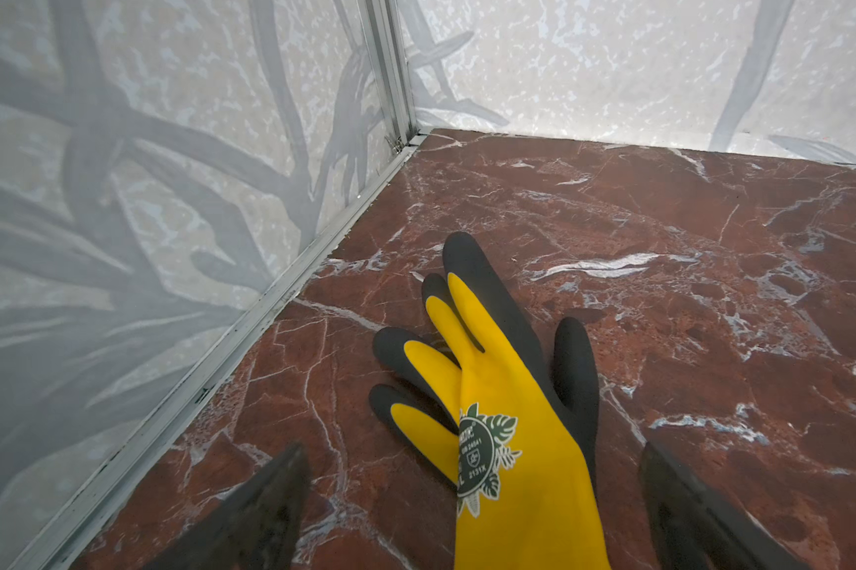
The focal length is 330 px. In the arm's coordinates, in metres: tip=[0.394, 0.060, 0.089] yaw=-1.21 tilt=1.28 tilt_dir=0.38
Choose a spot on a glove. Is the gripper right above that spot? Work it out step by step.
Glove: at (506, 437)
Where the gripper would land: (478, 508)
Offset right in the picture ≈ 0.012 m
Offset up in the picture ≈ 0.021 m
Picture right, in the arm's axes = (cos(yaw), sin(yaw)) = (cos(-1.21), sin(-1.21)) = (0.353, -0.936)
Picture up, in the arm's axes = (-sin(yaw), cos(yaw)) = (0.936, 0.353)
Move = offset right × picture right + offset up × picture up = 0.012 × (0.353, -0.936) + 0.021 × (0.936, 0.353) = (0.024, -0.004) m
New position = tip + move = (0.394, 0.060) + (0.024, -0.004) = (0.418, 0.056) m
Distance to move = √(0.024² + (-0.004)²) = 0.024 m
Lined up (within 0.02 m)? 0.024 ≥ 0.02, so no
